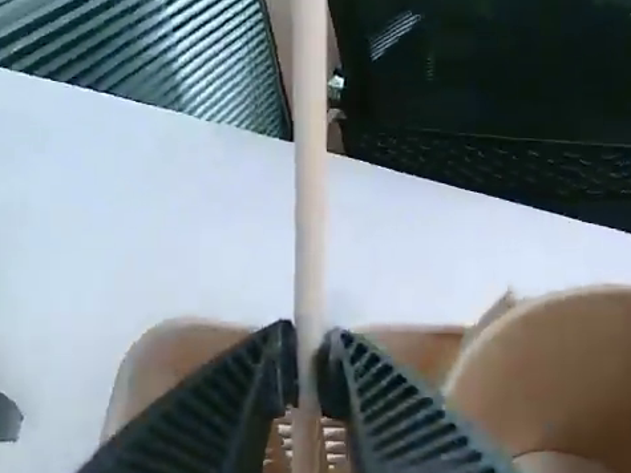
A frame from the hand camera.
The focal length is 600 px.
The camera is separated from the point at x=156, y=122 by 46.3 centimetres.
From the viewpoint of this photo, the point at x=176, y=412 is 10.0 centimetres away.
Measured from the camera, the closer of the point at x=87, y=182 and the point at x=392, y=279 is the point at x=392, y=279.
